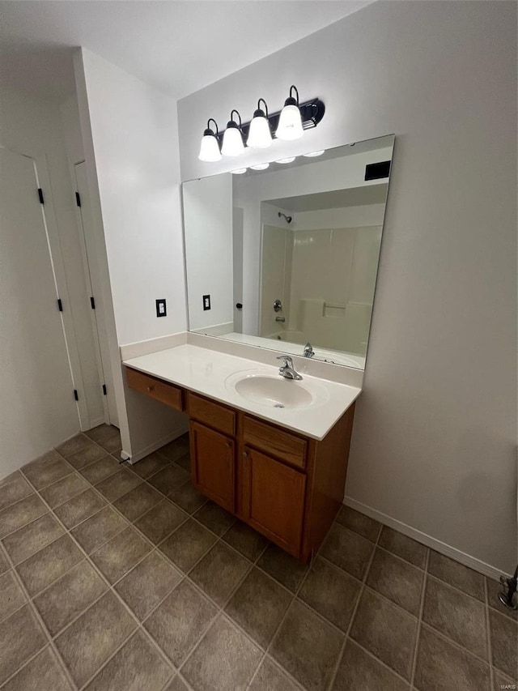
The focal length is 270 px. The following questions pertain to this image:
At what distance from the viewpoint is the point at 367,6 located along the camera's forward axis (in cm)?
110

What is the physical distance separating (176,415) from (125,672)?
1418 millimetres

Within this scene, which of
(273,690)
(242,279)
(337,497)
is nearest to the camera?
(273,690)

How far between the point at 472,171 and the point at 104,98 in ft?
5.94

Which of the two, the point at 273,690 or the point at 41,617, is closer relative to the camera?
the point at 273,690

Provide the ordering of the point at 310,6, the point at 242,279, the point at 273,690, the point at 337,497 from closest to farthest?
the point at 273,690 < the point at 310,6 < the point at 337,497 < the point at 242,279

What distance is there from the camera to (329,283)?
4.82ft

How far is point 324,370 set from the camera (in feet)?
4.96

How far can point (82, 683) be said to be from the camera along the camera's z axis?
0.93m

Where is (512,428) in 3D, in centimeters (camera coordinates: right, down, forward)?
(107, 35, 112)

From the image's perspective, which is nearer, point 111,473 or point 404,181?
point 404,181

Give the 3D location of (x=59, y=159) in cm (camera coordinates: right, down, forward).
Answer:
(-138, -128, 185)

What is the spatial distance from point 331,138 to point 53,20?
4.29 feet

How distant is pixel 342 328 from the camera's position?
1479mm

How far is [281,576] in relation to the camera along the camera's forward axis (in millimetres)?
1280

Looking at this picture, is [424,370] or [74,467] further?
[74,467]

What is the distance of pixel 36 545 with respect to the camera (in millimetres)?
1389

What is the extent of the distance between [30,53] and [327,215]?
5.60 ft

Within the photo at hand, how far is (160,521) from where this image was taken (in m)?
1.54

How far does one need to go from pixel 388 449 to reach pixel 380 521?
48 centimetres

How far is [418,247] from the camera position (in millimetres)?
1177

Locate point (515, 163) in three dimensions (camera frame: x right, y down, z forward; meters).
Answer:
(0.92, -0.65, 0.95)

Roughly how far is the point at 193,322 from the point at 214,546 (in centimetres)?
145
